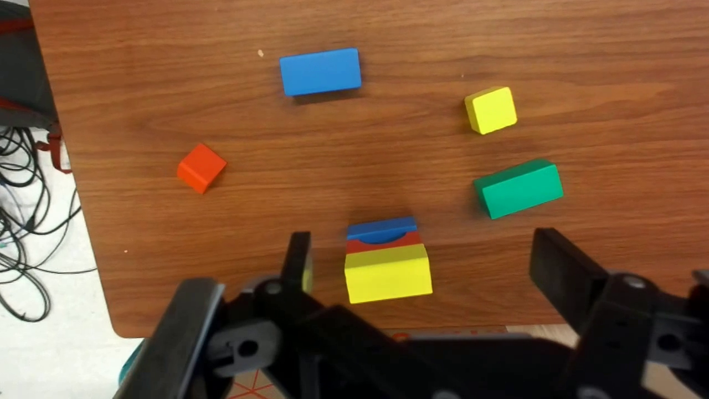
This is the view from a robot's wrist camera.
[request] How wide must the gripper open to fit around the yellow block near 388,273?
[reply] 3.6 cm
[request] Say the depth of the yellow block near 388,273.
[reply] 28.4 cm
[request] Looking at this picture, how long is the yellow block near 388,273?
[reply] 5.9 cm
